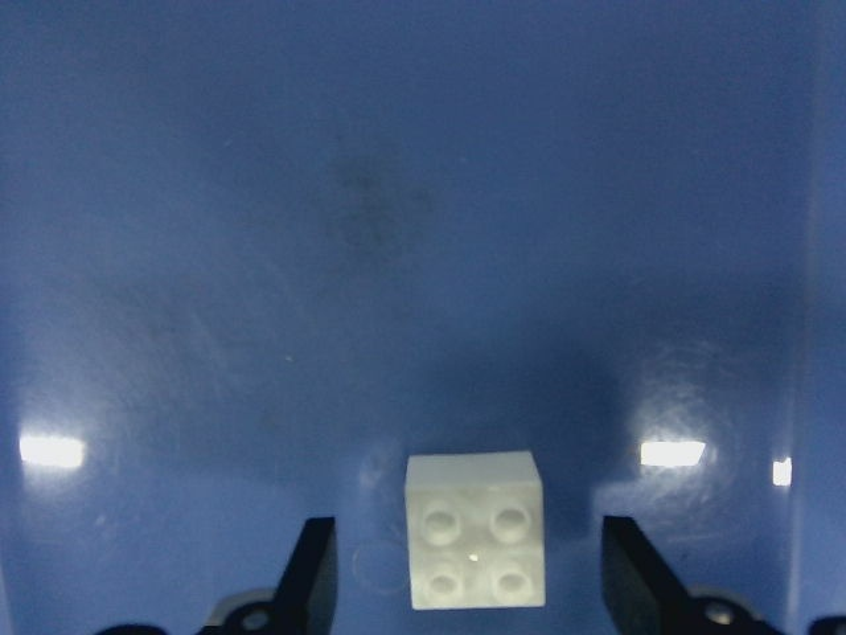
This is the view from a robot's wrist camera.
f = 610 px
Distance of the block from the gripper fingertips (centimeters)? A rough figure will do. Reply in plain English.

Looks like 2cm.

